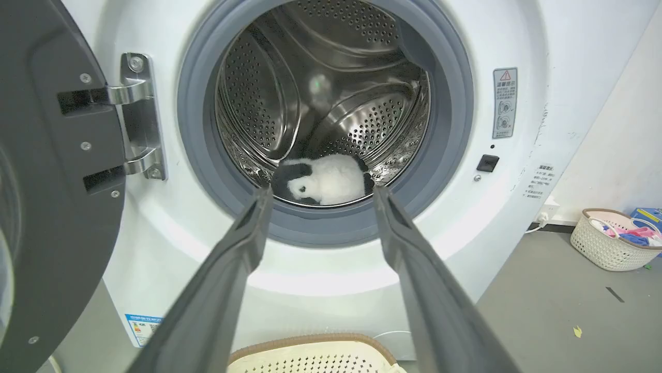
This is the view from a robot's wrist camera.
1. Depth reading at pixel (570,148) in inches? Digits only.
11.4
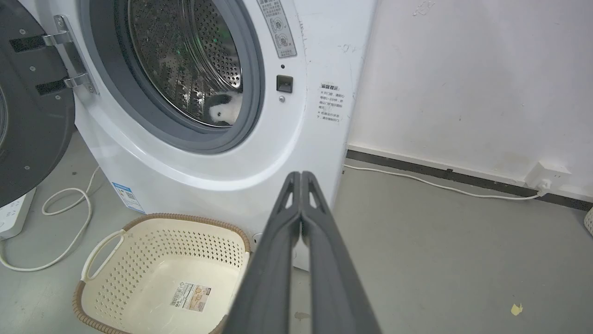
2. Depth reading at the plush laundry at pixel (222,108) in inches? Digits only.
21.9
